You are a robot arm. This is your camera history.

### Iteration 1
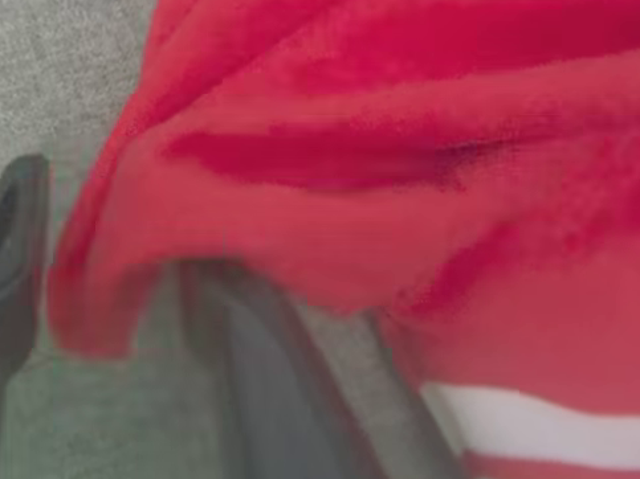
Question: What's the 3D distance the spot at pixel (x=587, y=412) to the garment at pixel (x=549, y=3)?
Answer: Just about 65 millimetres.

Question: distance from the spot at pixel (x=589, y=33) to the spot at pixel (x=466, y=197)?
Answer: 41 millimetres or so.

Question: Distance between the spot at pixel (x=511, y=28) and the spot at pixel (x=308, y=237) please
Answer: Just about 57 millimetres.

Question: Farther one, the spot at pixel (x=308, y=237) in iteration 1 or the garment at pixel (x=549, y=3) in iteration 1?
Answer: It's the garment at pixel (x=549, y=3) in iteration 1.


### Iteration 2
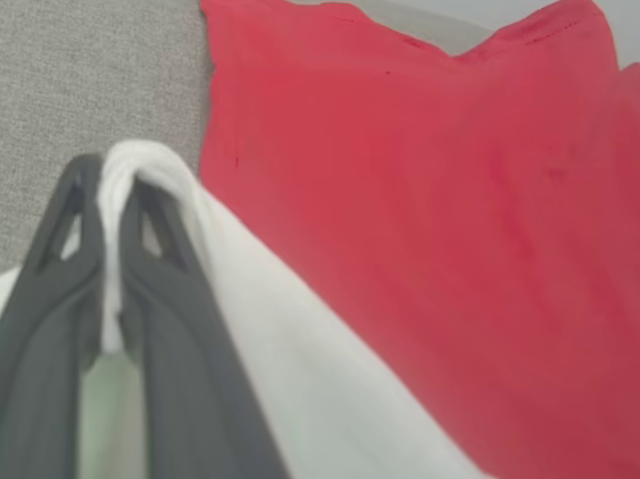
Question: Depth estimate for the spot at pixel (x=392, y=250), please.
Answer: Around 259 millimetres.

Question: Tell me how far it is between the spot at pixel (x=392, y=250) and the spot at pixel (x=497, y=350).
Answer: Best guess: 47 millimetres.

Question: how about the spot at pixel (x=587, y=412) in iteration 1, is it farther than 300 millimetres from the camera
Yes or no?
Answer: No.

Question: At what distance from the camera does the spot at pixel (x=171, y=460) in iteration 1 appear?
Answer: That's 113 millimetres.

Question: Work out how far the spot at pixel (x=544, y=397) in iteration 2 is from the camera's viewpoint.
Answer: Maybe 240 millimetres.

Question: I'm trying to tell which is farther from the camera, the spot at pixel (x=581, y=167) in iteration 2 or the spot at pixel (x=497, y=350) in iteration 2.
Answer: The spot at pixel (x=581, y=167) in iteration 2 is more distant.

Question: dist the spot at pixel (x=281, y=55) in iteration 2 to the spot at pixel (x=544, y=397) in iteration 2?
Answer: Looks like 182 millimetres.

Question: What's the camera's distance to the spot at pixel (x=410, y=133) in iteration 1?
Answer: Depth: 106 millimetres.

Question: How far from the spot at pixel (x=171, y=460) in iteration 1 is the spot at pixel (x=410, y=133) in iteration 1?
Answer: ~66 millimetres

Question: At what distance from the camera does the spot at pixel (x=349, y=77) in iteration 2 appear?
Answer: It's roughly 323 millimetres from the lens.

